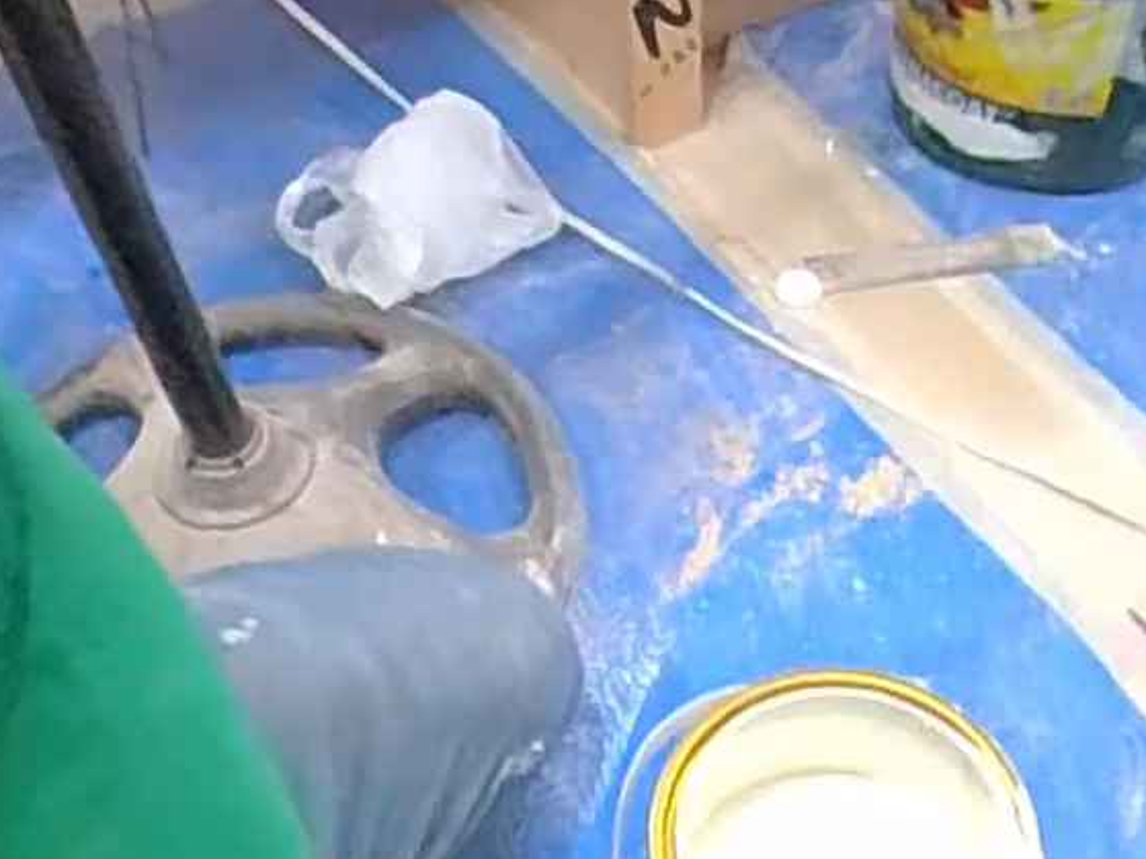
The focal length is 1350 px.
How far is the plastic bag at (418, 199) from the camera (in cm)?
104.2
